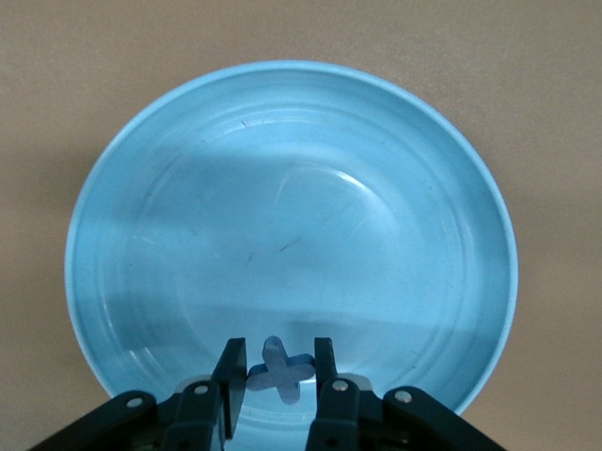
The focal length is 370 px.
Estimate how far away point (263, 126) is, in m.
0.162
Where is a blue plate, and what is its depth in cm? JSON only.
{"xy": [150, 189], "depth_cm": 16.5}
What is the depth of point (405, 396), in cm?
10.8
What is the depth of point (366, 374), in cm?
18.8
